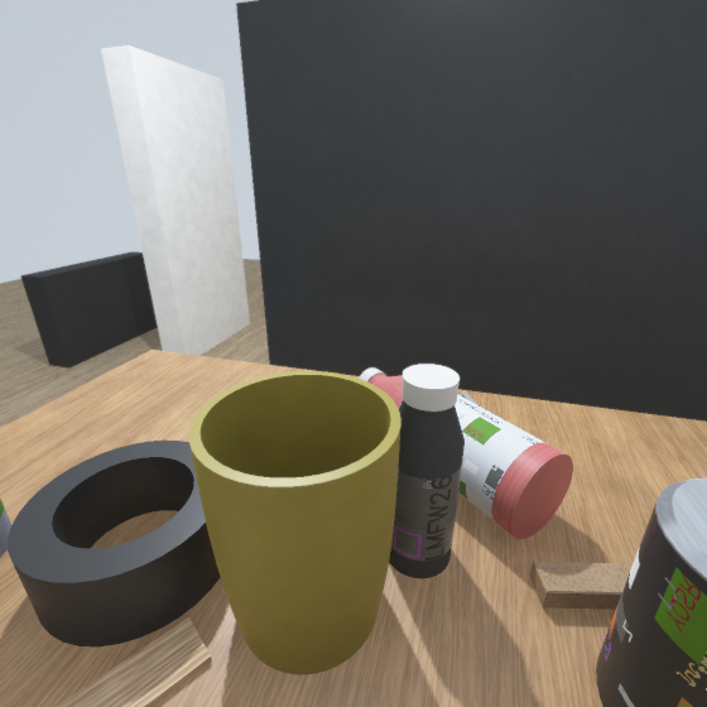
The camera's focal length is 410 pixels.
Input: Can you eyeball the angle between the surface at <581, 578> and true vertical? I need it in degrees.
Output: 90
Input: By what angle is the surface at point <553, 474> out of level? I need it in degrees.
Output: 90
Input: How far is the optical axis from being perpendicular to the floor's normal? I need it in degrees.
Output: 23
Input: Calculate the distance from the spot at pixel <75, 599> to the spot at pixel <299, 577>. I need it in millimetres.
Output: 123
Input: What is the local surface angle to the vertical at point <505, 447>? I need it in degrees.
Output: 67
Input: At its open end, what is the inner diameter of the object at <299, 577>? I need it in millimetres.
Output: 85
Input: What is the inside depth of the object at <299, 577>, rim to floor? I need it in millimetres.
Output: 121
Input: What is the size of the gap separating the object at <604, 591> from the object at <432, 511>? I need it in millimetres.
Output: 47
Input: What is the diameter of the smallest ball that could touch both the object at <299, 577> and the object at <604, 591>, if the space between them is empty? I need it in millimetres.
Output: 90
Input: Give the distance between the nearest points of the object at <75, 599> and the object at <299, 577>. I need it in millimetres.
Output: 12
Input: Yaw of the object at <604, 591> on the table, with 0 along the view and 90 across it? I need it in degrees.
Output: 88
